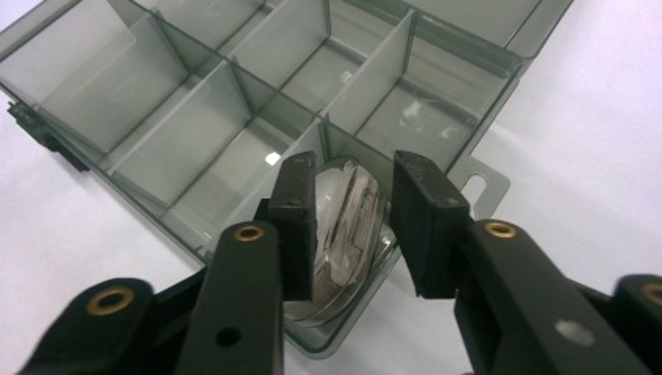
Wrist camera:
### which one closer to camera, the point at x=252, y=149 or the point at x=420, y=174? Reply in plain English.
Between the point at x=252, y=149 and the point at x=420, y=174, the one that comes first in depth is the point at x=420, y=174.

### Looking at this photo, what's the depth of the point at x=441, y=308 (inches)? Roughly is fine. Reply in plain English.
From the lens, the point at x=441, y=308 is about 5 inches away.

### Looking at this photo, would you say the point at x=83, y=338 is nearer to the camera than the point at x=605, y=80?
yes

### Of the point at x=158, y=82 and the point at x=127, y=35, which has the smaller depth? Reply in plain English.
Of the point at x=158, y=82 and the point at x=127, y=35, the lower depth value goes to the point at x=127, y=35.

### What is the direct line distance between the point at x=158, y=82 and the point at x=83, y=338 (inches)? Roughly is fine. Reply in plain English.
The straight-line distance between the point at x=158, y=82 and the point at x=83, y=338 is 6 inches.

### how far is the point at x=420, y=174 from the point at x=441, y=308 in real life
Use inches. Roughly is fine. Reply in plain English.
Straight-line distance, the point at x=441, y=308 to the point at x=420, y=174: 3 inches.

